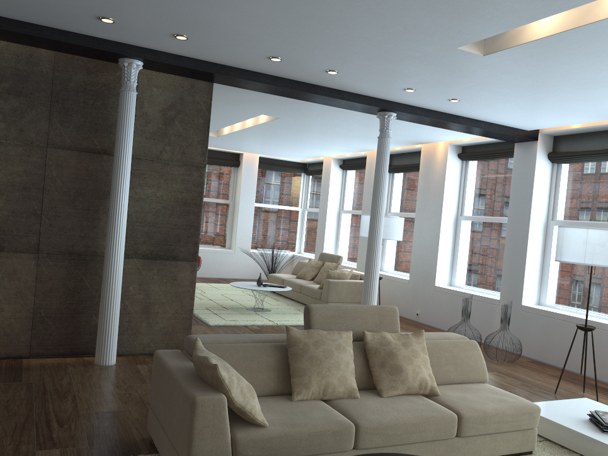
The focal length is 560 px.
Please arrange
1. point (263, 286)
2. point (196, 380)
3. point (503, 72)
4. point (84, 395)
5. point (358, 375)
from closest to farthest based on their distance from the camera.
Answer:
1. point (196, 380)
2. point (358, 375)
3. point (84, 395)
4. point (503, 72)
5. point (263, 286)

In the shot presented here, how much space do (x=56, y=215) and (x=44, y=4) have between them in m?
1.94

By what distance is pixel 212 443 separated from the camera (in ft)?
9.49

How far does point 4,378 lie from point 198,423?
105 inches

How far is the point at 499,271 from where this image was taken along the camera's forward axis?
836 cm

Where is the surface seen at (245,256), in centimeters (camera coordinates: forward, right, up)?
(1341, -141, -67)

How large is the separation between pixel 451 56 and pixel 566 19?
3.17 feet

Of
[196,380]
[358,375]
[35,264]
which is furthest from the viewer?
[35,264]

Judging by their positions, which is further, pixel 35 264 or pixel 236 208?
pixel 236 208

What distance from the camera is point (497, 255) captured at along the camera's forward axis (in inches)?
332

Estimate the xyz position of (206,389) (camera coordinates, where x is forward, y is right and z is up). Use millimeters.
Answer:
(2986, -523, -865)

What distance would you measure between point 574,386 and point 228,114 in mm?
5759

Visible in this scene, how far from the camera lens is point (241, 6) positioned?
12.9ft

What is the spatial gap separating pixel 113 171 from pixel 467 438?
12.5 feet

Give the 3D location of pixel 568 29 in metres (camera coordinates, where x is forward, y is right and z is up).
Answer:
(3.82, 1.81, 1.36)

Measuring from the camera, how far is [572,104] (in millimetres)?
5830

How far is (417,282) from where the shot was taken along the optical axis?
9534 mm

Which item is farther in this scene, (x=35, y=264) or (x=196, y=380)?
(x=35, y=264)

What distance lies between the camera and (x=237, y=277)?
1335 centimetres

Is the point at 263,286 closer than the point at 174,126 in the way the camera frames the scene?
No

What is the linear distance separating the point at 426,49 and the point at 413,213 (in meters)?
6.07

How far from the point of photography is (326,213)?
1263cm

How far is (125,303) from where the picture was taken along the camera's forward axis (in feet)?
18.5
